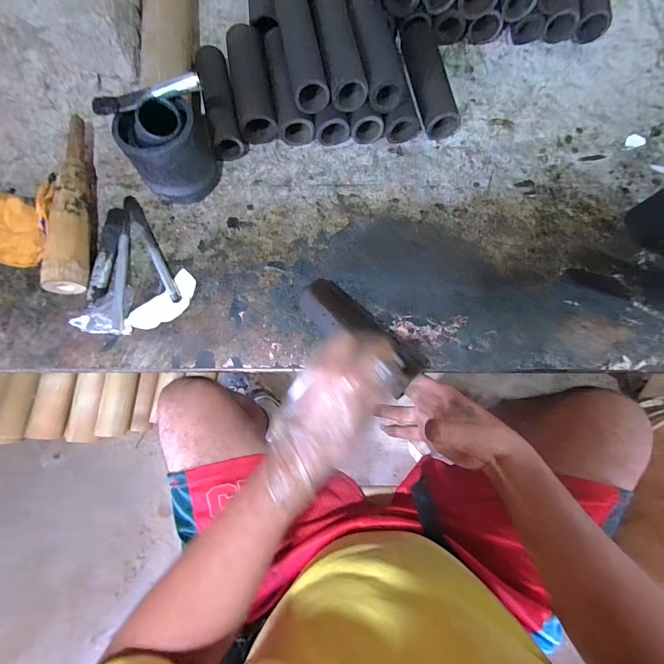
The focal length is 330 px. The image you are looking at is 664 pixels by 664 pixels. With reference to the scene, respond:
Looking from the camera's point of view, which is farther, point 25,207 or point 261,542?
point 25,207

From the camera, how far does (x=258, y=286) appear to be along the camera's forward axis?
0.472 metres

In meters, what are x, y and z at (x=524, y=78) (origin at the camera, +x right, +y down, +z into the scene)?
(0.325, -0.430, 0.555)

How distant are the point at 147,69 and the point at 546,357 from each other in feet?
2.326

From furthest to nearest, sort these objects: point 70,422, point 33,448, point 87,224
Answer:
point 33,448
point 70,422
point 87,224

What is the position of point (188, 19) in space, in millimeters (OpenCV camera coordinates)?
(-235, -512, 539)

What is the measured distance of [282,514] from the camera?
0.990 ft

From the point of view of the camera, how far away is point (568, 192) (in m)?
0.514

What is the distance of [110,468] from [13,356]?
616 mm

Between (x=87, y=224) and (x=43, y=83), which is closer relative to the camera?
(x=87, y=224)

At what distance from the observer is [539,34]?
0.545m

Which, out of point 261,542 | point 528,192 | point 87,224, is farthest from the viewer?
point 528,192

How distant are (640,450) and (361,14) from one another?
0.693 metres

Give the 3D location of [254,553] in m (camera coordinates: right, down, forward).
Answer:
(-0.071, 0.202, 0.298)

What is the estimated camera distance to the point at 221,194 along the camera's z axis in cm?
50.9

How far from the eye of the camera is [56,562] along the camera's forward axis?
2.777ft

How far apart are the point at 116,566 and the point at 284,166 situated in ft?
3.435

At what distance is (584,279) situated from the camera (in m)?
0.478

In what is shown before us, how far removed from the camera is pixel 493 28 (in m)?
0.538

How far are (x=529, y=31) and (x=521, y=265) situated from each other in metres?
0.407

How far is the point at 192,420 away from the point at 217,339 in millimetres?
118

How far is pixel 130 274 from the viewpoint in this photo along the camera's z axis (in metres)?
0.468

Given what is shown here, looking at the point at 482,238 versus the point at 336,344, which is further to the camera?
the point at 482,238
